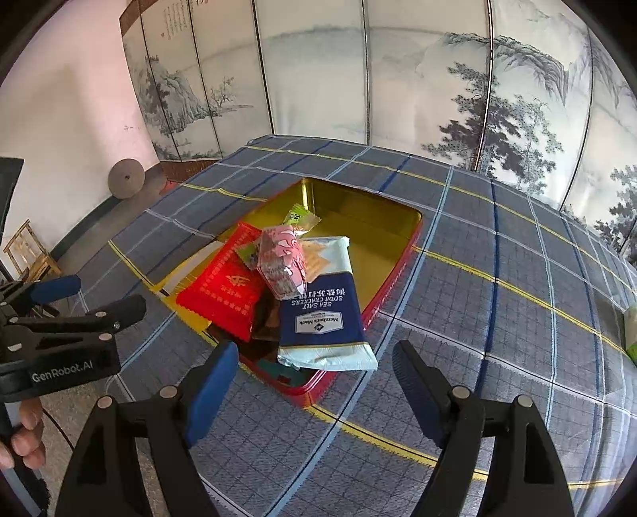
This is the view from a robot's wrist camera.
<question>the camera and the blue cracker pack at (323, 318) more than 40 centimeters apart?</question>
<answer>No.</answer>
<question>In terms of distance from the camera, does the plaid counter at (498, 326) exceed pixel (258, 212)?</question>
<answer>No.</answer>
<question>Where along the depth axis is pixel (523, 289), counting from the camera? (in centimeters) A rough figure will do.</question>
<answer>23 centimeters.</answer>
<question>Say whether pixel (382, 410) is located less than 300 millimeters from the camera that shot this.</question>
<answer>Yes.</answer>
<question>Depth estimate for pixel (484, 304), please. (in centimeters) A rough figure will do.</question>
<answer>22 centimeters.</answer>
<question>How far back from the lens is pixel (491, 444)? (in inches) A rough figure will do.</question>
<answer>5 inches.</answer>
